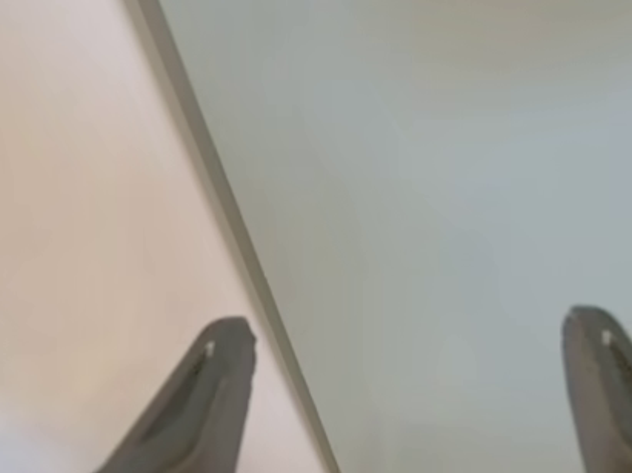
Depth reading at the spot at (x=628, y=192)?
0.299m
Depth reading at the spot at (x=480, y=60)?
0.270m
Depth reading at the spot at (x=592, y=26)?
0.256m
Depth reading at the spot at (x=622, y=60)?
0.263m
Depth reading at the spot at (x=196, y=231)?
0.339m
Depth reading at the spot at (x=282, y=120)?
0.297m
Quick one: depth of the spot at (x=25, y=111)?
0.309m
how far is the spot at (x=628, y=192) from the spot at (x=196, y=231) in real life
0.186m
